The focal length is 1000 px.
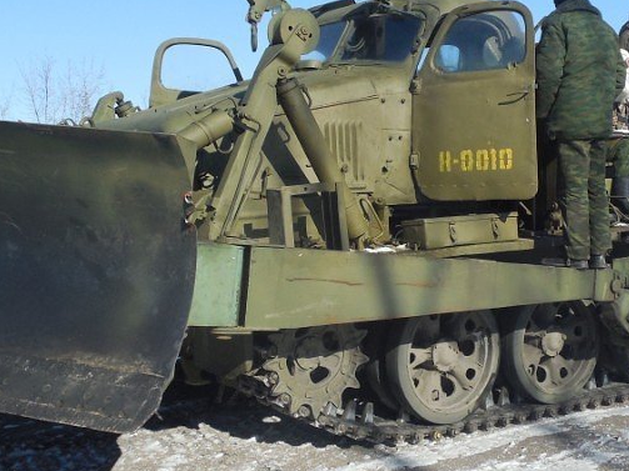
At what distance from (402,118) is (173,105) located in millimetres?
1552

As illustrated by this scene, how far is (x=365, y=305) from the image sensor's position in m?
5.13

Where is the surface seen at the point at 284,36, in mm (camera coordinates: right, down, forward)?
(-156, -1043, 5201)

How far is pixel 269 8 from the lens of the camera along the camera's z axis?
264 inches

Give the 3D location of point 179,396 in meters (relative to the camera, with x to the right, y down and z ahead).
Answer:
(-0.92, 1.11, 6.97)

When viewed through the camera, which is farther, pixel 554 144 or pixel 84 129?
pixel 554 144

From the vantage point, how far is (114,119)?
7.12 metres

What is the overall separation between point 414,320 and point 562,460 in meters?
1.14

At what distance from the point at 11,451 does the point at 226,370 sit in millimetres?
1344

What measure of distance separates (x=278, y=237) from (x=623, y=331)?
277 cm

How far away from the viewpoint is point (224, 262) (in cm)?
463

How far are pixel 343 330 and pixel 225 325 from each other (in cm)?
106

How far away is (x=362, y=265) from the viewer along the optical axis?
16.7ft

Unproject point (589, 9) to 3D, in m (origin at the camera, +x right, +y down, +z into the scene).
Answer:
(1.79, -1.47, 6.32)

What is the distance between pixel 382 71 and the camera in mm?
6300

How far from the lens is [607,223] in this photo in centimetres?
637

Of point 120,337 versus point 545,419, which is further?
point 545,419

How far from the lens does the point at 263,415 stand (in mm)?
6455

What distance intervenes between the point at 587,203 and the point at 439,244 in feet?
3.37

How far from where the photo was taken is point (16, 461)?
5.50m

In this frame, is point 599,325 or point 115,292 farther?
point 599,325
